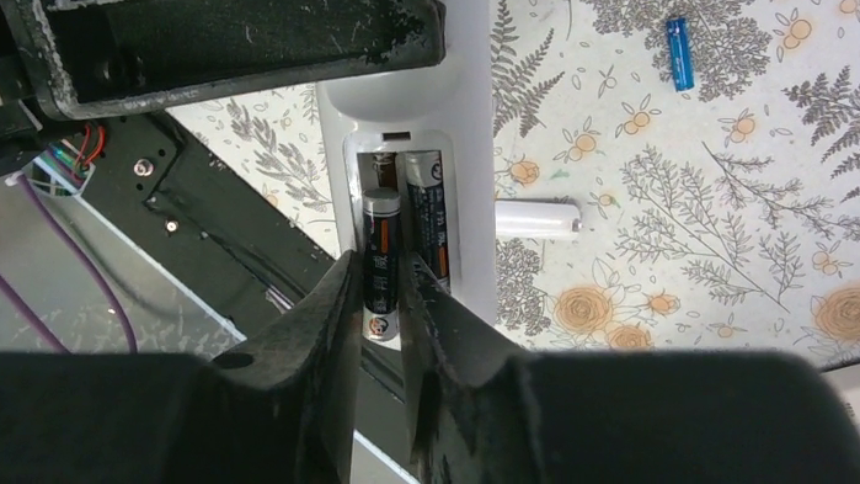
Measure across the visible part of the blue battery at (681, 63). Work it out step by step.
Actual size ≈ 4.2 cm
Edge pixels: (675, 18), (685, 89)
Size in pixels = sqrt((685 - 675)^2 + (89 - 18)^2) = 72 px
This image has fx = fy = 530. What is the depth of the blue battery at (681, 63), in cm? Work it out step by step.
Distance = focal length * actual size / size in pixels = 530 * 4.2 / 72 = 30.9 cm
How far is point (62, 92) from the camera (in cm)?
11.2
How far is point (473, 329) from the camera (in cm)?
8.8
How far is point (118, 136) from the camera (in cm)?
42.7
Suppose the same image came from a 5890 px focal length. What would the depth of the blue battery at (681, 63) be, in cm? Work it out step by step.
Distance = focal length * actual size / size in pixels = 5890 * 4.2 / 72 = 343.6 cm
